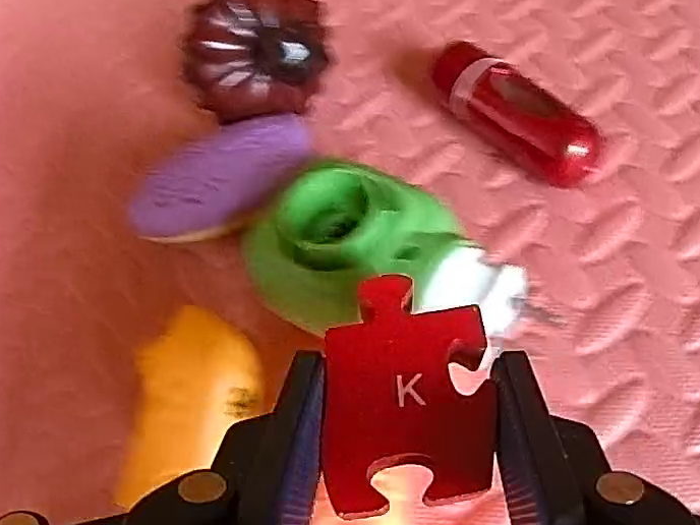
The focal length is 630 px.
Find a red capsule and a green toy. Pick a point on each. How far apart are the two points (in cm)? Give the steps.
Red capsule: at (481, 91), depth ≈ 21.0 cm
Green toy: at (346, 223), depth ≈ 16.9 cm
Gap across the image ≈ 6.0 cm
Depth gap = 21.0 - 16.9 = 4.1 cm
Total distance = √(gap across the image² + depth gap²) = √(6.0² + 4.1²) = 7.3 cm
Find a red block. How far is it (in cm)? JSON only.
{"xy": [397, 407], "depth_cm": 10.9}
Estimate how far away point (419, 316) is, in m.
0.118
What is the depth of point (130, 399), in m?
0.189
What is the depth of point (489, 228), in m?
0.204
